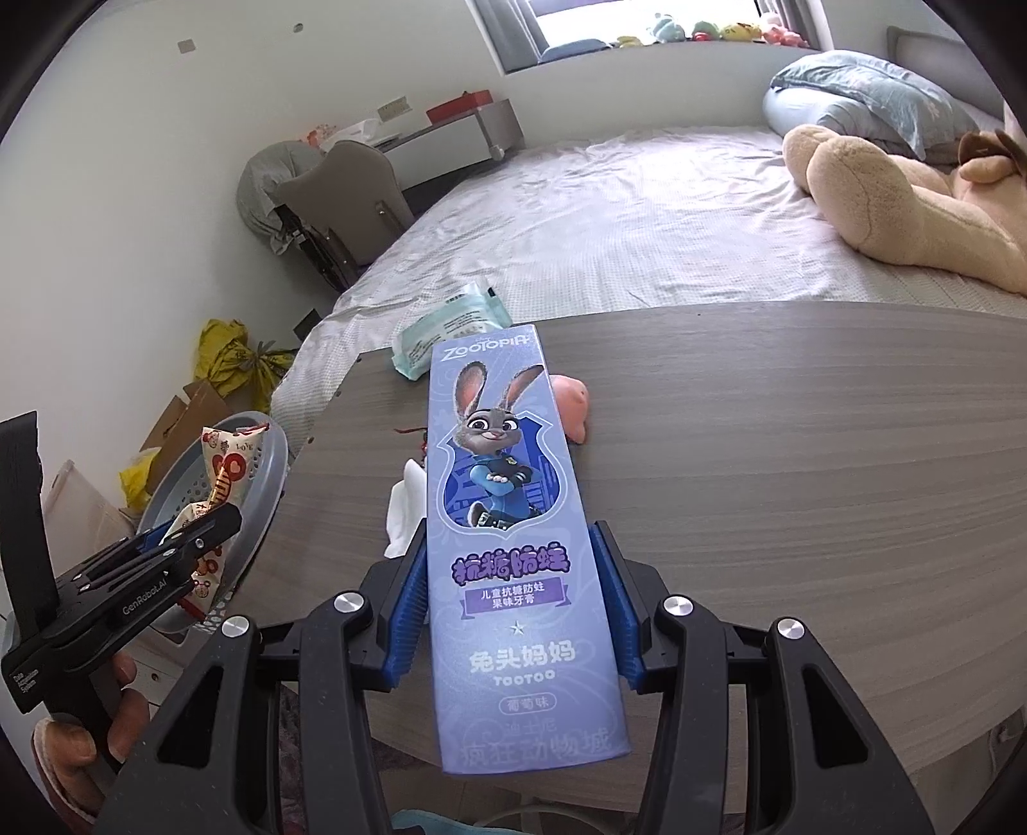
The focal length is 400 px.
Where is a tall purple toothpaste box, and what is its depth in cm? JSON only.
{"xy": [522, 650], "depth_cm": 8.0}
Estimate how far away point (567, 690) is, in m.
0.072
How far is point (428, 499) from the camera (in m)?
0.110
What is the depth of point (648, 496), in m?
0.187
